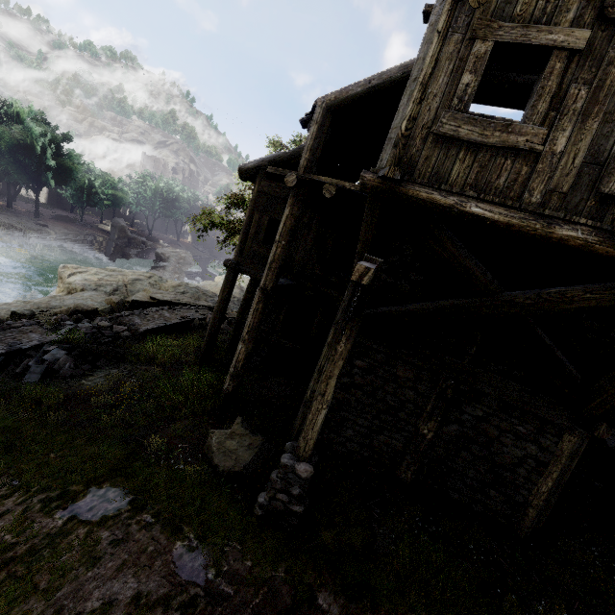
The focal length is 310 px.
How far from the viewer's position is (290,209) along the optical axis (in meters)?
7.35

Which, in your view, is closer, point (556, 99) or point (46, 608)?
point (46, 608)

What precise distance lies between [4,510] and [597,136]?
30.6 feet

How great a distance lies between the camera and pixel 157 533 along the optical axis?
14.7 feet

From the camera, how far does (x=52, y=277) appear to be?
90.0 ft

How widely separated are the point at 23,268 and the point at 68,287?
11.9 metres

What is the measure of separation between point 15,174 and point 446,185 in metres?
50.4

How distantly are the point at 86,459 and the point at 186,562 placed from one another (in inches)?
111

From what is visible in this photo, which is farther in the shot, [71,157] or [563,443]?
[71,157]

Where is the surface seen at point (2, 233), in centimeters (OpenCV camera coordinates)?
(-3118, -761, 3142)

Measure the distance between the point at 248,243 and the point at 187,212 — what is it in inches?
2505

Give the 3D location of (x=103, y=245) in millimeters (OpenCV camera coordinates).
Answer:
(-29073, -8825, 43781)

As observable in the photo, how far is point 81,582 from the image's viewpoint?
372 cm

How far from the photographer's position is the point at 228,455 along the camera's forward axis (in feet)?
21.2

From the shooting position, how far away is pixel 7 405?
24.0 ft

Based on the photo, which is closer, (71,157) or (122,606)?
(122,606)

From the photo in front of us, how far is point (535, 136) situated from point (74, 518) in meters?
8.17

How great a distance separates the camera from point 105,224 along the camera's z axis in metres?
50.8

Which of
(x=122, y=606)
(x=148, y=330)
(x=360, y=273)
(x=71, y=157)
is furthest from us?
(x=71, y=157)

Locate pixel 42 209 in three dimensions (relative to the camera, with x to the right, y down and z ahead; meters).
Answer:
(-41.35, -15.39, 48.03)

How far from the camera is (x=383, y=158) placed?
452 cm

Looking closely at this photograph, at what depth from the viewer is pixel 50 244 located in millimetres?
34719

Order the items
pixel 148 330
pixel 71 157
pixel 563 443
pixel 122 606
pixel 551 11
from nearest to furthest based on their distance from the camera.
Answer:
pixel 122 606 < pixel 551 11 < pixel 563 443 < pixel 148 330 < pixel 71 157
